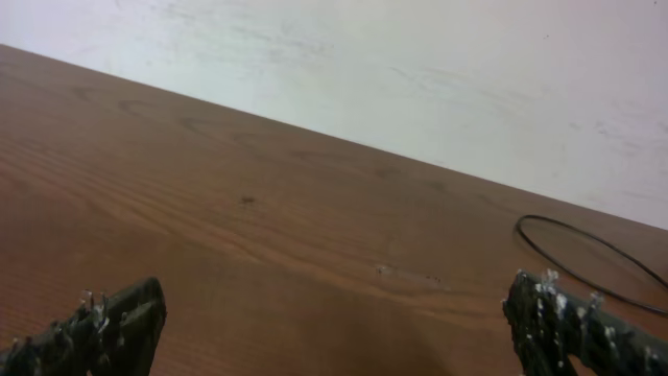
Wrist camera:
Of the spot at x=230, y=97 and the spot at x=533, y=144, the spot at x=230, y=97 is lower.
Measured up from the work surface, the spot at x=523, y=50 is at 21.1 centimeters.
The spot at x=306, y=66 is 10.7 centimeters above the work surface.
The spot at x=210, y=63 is 6.8 centimeters above the work surface.
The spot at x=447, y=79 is 14.3 centimeters above the work surface.
